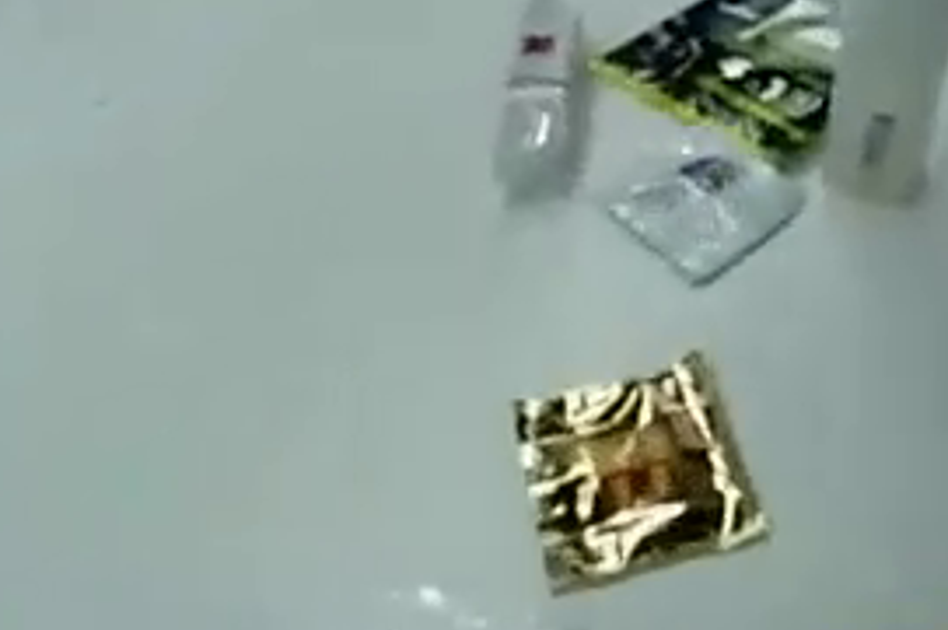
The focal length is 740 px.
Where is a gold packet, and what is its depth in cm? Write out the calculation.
Pixel: (634, 470)
Endpoints: (534, 499), (734, 446)
Span in pixels = sqrt((734 - 534)^2 + (499 - 446)^2) = 207 px
Actual span ≈ 6.2 cm
Distance = focal length * actual span / span in pixels = 740 * 6.2 / 207 = 22.2 cm
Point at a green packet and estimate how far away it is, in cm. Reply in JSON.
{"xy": [736, 61], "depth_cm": 32.3}
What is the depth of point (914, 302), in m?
0.234
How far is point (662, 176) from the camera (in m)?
0.286
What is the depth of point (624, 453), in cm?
22.0
